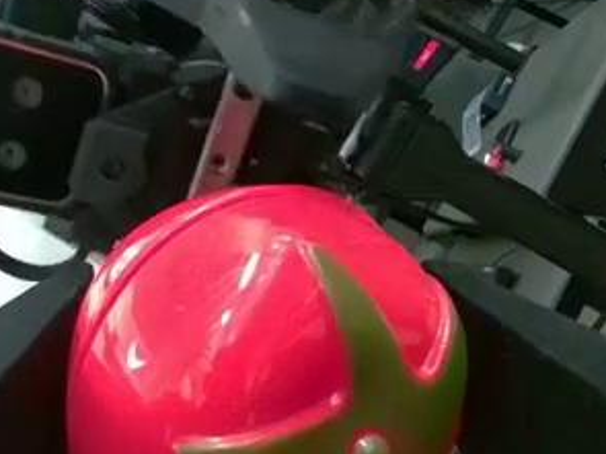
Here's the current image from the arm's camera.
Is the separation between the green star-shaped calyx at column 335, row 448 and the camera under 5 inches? Yes.
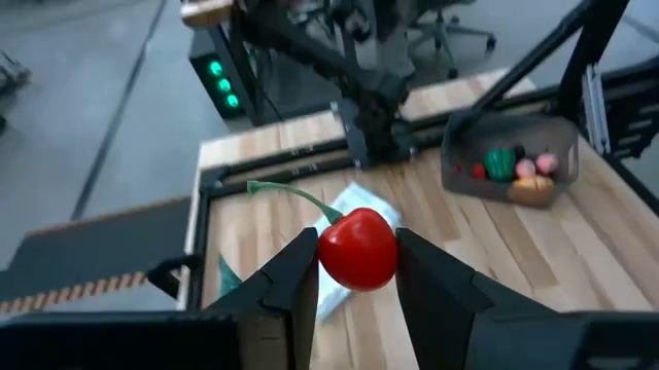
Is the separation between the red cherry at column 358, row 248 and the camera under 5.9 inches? Yes.
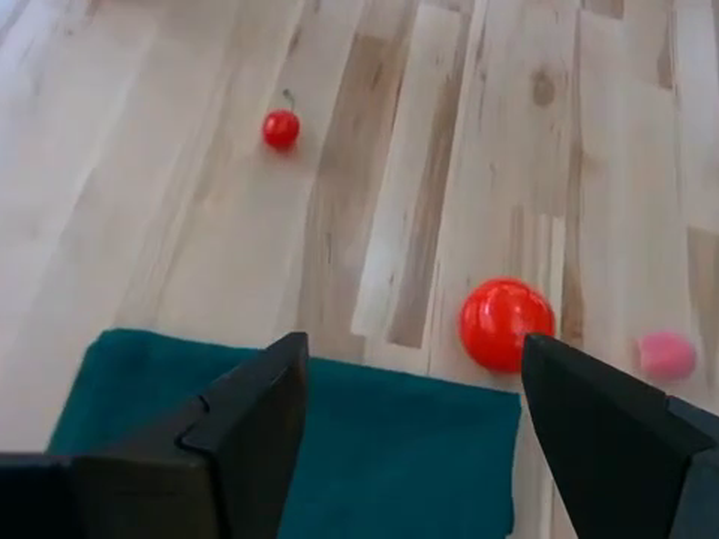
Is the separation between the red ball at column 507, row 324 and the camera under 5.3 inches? No.
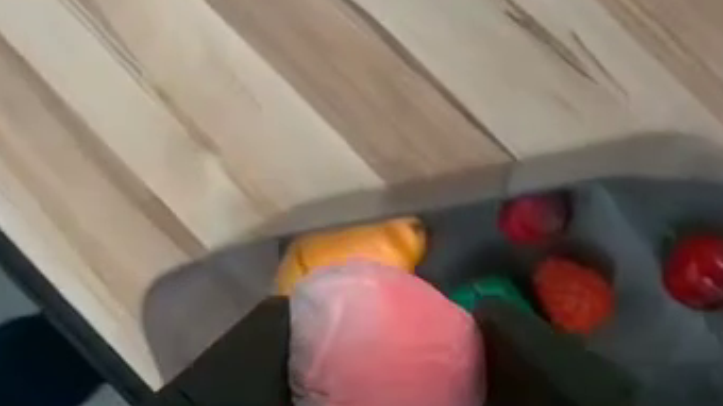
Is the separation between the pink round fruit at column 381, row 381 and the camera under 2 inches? No.
